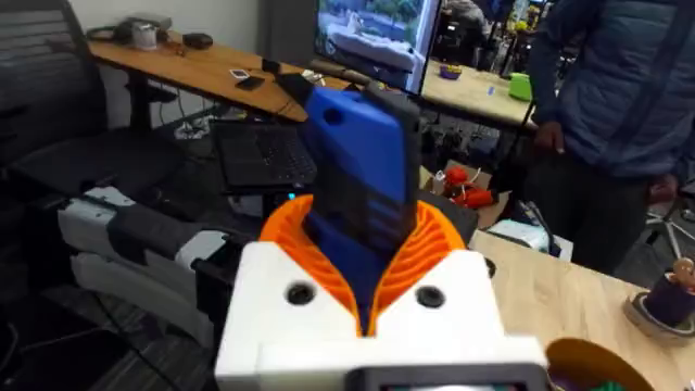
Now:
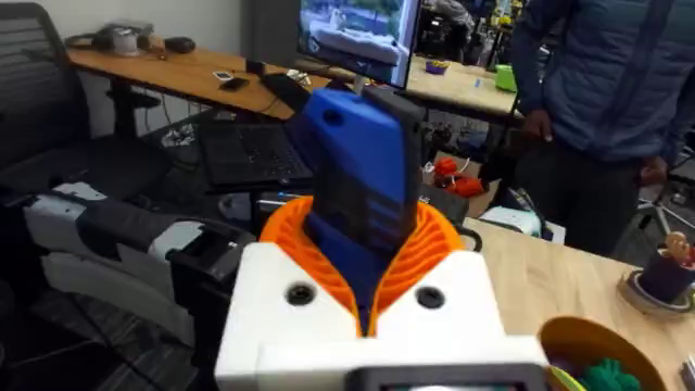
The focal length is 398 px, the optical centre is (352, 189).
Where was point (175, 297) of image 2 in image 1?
[197, 303]
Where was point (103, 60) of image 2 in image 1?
[122, 53]
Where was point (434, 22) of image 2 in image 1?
[451, 27]
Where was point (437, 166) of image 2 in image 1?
[447, 175]
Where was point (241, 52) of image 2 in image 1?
[257, 51]
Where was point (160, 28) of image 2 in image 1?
[177, 23]
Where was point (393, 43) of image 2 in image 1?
[410, 51]
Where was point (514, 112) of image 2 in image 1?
[526, 121]
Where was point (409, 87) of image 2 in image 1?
[423, 93]
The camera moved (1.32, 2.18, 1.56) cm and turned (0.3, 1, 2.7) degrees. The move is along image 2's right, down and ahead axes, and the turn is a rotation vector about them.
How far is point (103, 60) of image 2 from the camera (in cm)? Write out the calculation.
Same point in image 1: (122, 53)
Lens distortion: small
Corrected for the turn = (122, 53) rotated by (-0.3, -1, -2.7) degrees = (107, 65)
Disparity in y = 65 - 60 = 5 px, too small to triangulate
Depth ≈ 190.1 cm
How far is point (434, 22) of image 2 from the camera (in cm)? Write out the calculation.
Same point in image 1: (451, 27)
Lens distortion: small
Corrected for the turn = (451, 27) rotated by (-0.3, -1, -2.7) degrees = (436, 26)
Disparity in y = 26 - 22 = 4 px, too small to triangulate
Depth ≈ 309.1 cm
